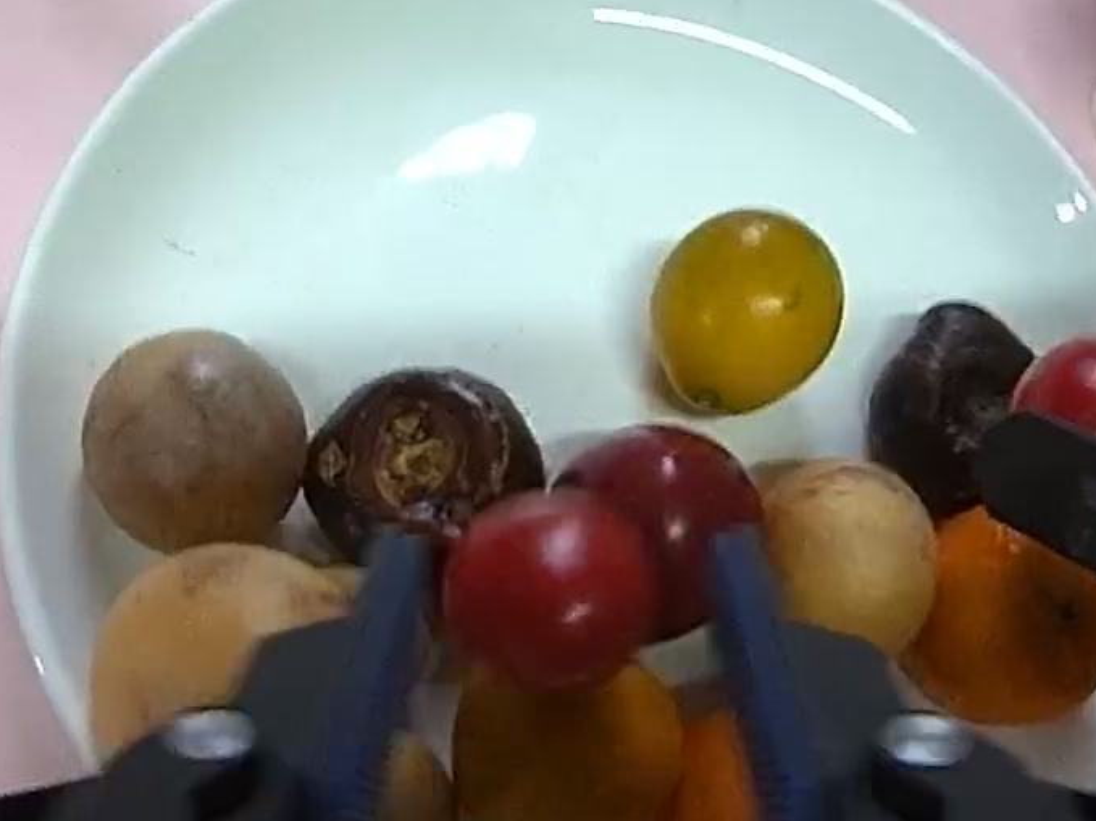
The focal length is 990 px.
Teleop here, how wide is the red tomato at 548,581 so I can set the jaws, in centimetres? Answer: 2.5
How far is the white dish at 441,136 from the red tomato at 548,581, in centimetres? Answer: 13.7
